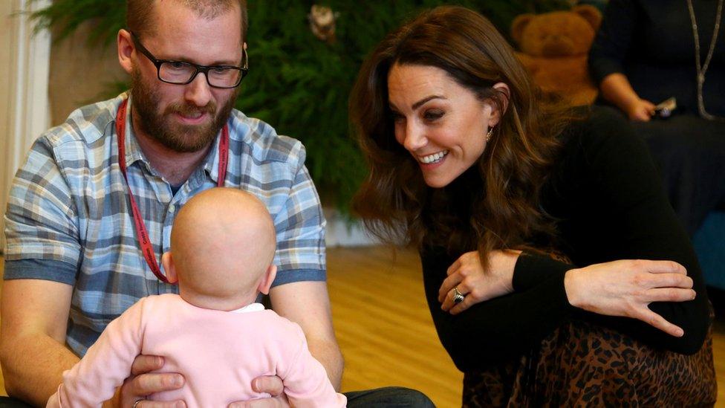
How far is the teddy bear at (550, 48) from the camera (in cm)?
462.0
